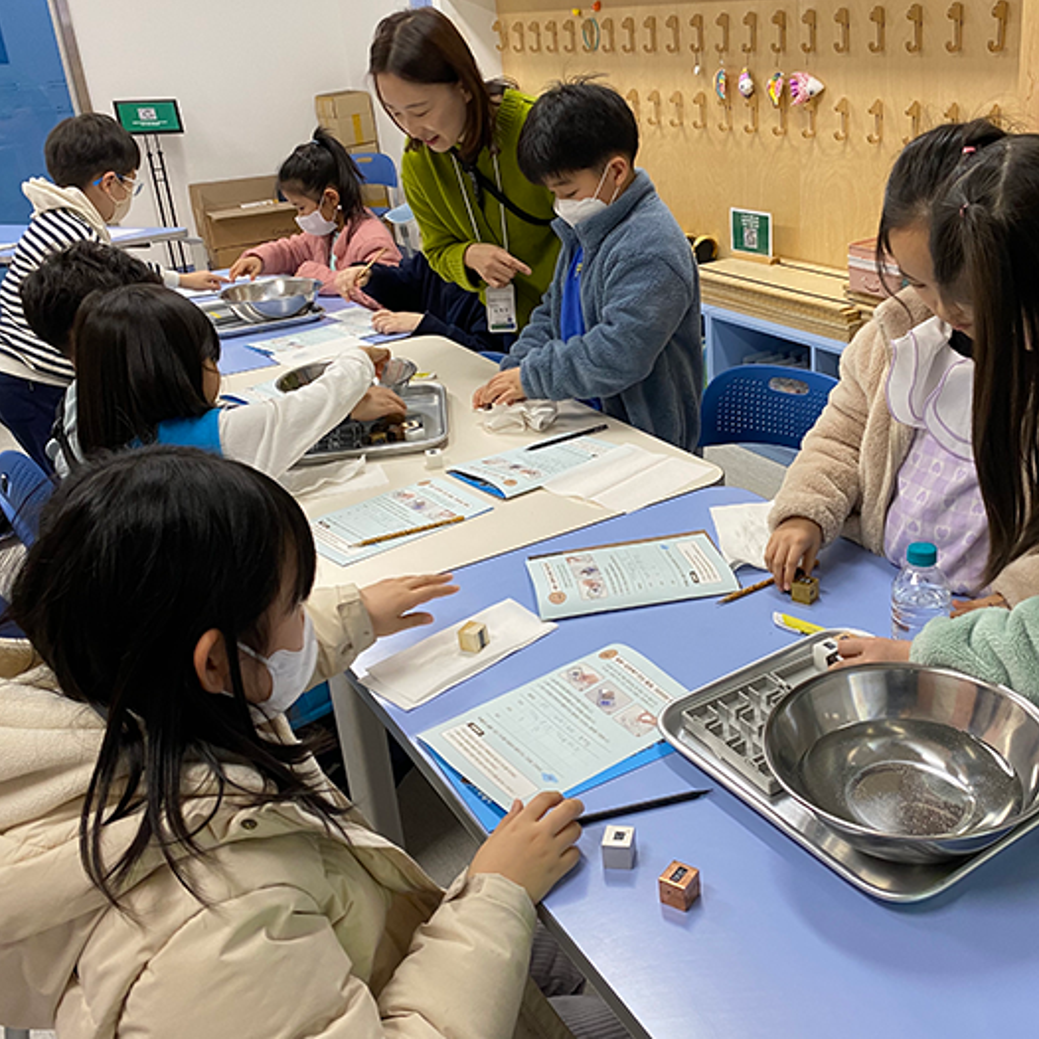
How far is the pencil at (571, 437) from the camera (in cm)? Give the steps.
Edge pixels: (526, 448), (607, 424)
Physical size parallel to the image plane ≈ 17.0 cm
Size in the image = sqrt((607 - 526)^2 + (448 - 424)^2) = 84 px
Focal length ≈ 1030 px
Depth = focal length * physical size / size in the image = 1030 * 17.0 / 84 = 208.5 cm
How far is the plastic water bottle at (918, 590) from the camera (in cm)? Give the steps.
Edge pixels: (914, 541), (913, 638)
Physical size parallel to the image plane ≈ 12.7 cm
Size in the image = sqrt((914 - 913)^2 + (638 - 541)^2) = 97 px
Depth = focal length * physical size / size in the image = 1030 * 12.7 / 97 = 134.9 cm
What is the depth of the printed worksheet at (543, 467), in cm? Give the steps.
Edge pixels: (471, 483), (616, 446)
Physical size parallel to the image plane ≈ 27.9 cm
Size in the image = sqrt((616 - 471)^2 + (483 - 446)^2) = 150 px
Depth = focal length * physical size / size in the image = 1030 * 27.9 / 150 = 191.6 cm
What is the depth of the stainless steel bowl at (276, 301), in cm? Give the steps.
Edge pixels: (220, 295), (320, 285)
Physical size parallel to the image plane ≈ 31.9 cm
Size in the image = sqrt((320 - 220)^2 + (295 - 285)^2) = 100 px
Depth = focal length * physical size / size in the image = 1030 * 31.9 / 100 = 328.6 cm
